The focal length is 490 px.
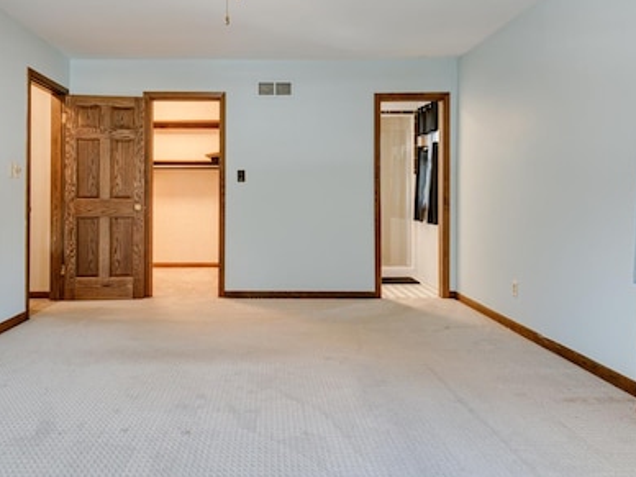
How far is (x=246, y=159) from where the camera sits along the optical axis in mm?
5113

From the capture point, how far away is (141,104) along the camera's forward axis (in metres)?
4.87

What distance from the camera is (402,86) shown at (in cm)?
520

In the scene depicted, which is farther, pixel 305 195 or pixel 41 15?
pixel 305 195

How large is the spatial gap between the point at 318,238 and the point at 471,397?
2752mm

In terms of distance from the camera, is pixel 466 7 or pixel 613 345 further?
pixel 466 7

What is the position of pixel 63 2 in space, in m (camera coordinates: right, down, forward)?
(-1.89, -1.75, 3.32)

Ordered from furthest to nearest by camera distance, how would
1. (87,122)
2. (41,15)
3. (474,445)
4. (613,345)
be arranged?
(87,122) → (41,15) → (613,345) → (474,445)

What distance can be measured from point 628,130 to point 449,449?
2.00 m

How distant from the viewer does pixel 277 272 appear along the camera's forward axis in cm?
525

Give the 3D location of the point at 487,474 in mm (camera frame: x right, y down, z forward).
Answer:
(642, 901, 2023)

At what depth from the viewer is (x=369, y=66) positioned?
16.9 ft

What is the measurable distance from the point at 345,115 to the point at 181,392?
3456 mm

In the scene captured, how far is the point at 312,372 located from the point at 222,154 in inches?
111

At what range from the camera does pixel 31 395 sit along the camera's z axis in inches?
101

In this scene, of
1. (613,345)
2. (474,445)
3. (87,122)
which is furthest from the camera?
(87,122)

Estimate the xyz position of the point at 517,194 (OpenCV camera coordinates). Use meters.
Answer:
(1.59, -0.37, 4.07)

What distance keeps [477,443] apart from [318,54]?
3.85 metres

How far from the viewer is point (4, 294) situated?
12.2ft

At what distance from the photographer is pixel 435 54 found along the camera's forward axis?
5.05 metres

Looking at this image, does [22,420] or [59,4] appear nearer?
[22,420]

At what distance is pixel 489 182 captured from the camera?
15.0 ft

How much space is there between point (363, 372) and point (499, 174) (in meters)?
2.30
